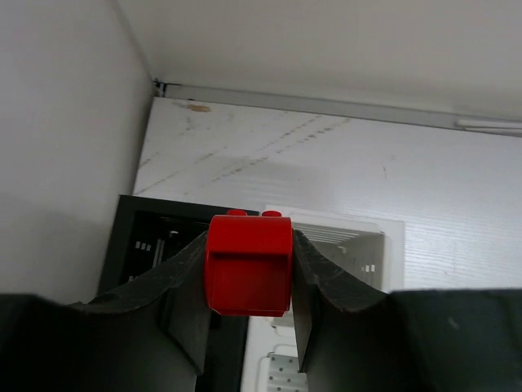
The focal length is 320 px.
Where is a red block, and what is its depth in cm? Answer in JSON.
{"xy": [249, 248], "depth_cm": 11.5}
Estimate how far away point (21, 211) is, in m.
0.220
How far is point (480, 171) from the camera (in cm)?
38.8
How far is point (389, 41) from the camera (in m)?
0.314
